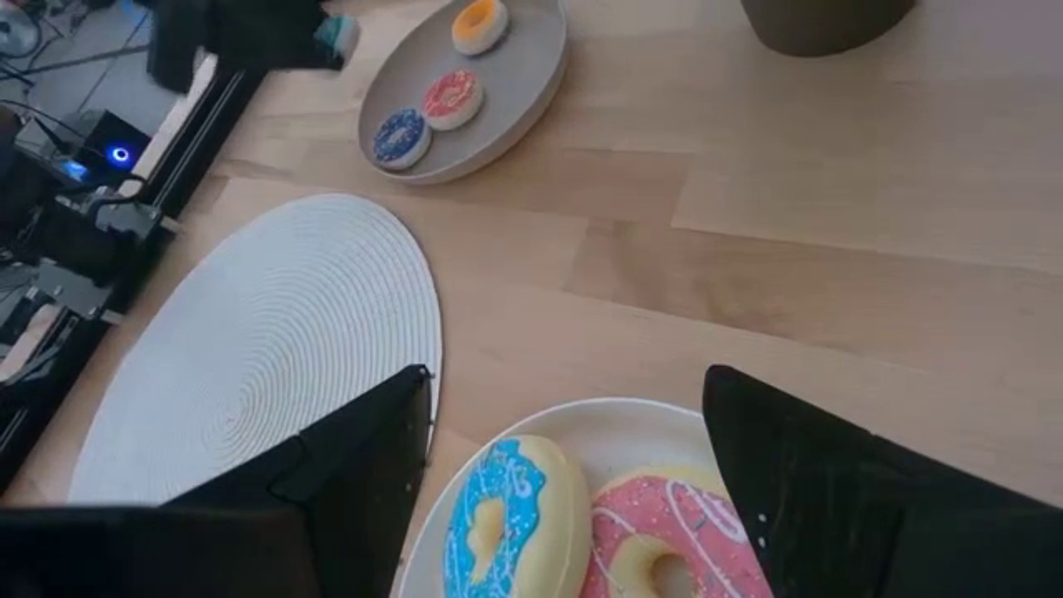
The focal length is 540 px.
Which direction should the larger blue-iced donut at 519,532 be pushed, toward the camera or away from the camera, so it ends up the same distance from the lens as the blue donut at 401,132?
away from the camera
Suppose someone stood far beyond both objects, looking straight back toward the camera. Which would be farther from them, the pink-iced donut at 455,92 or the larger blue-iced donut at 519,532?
the larger blue-iced donut
